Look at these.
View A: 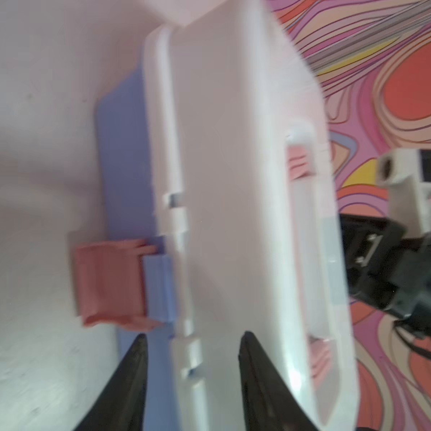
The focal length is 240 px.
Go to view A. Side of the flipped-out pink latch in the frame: left.
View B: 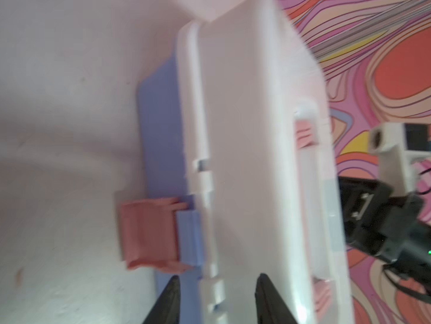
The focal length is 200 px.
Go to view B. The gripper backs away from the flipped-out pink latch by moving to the right.
